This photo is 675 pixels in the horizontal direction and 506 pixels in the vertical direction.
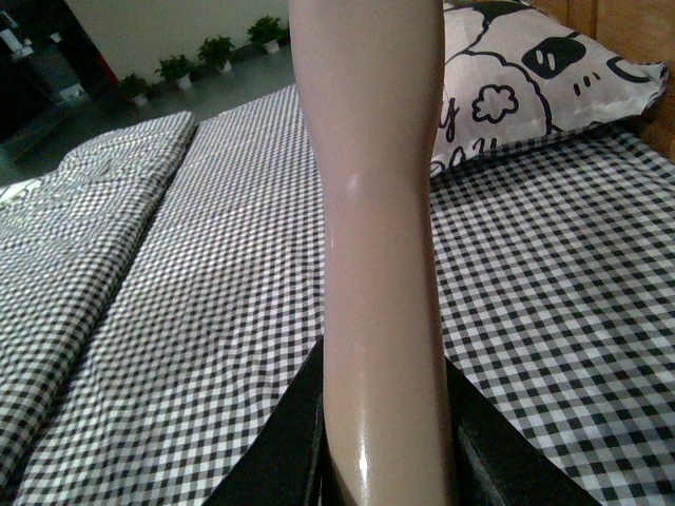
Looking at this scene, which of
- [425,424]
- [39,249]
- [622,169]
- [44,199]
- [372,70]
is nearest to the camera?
[425,424]

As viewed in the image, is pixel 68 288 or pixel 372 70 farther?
pixel 68 288

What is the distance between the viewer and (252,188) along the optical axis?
100.8cm

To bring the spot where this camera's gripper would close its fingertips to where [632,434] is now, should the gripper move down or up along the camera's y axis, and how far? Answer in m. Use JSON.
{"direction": "down", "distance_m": 0.139}

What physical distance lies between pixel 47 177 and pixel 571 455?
169.0 centimetres

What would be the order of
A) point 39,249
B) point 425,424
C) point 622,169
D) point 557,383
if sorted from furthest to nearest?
point 39,249, point 622,169, point 557,383, point 425,424

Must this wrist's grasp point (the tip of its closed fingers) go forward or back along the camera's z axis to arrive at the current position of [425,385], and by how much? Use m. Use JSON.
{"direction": "back", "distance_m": 0.026}

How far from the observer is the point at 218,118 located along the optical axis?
151.8cm

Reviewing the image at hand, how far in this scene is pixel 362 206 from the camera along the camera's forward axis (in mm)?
88

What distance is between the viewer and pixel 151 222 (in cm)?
106.2

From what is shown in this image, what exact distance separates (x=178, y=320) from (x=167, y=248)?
26.5 centimetres

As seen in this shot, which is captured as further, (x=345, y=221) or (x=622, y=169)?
(x=622, y=169)

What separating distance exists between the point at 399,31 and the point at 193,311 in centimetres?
70.8

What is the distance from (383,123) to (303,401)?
60mm

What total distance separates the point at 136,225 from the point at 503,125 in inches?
32.88

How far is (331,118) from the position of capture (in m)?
0.097

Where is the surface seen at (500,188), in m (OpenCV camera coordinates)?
(0.270, -0.114, 0.691)

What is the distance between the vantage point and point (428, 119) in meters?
0.096

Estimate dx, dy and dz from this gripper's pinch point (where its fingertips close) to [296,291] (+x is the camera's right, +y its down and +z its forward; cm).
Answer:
(-7.3, 3.3, 58.2)

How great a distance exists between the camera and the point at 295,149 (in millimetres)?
1092

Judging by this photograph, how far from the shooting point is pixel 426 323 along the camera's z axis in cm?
7.8

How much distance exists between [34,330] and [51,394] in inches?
5.78

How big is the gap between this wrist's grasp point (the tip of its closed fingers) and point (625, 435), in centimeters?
40.3

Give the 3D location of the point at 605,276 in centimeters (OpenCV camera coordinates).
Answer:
(32.5, 2.3, 50.3)

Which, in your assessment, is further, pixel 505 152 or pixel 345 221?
pixel 505 152

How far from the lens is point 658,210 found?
54.8cm

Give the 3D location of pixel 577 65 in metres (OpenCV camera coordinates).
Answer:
(0.367, -0.293, 0.634)
